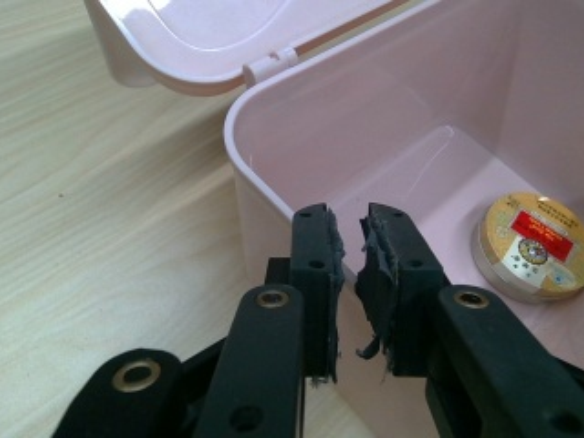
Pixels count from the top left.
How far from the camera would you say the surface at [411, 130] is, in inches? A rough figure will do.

around 11 in

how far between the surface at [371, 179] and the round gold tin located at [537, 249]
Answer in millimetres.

around 112 mm

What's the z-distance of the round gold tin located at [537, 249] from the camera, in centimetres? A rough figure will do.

around 23 cm

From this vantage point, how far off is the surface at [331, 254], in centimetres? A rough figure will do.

around 8 cm

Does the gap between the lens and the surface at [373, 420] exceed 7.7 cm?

yes

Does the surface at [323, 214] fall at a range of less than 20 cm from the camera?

yes

